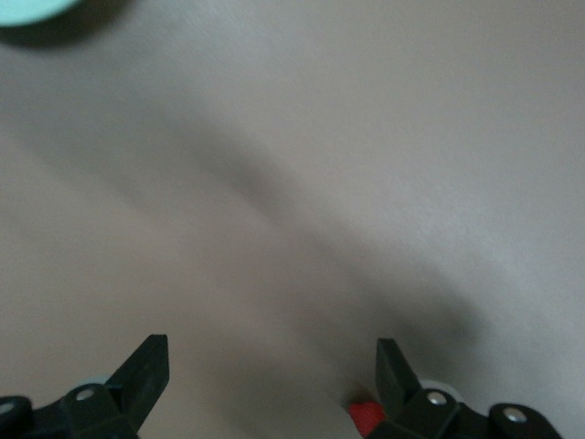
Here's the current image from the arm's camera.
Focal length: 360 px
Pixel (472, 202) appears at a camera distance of 28 centimeters.
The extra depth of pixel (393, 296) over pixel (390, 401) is 18 centimeters.
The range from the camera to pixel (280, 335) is 32 centimeters.
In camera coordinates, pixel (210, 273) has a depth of 30 centimeters.
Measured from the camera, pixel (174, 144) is 28 centimeters away.
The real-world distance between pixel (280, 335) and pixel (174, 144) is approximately 18 centimeters.
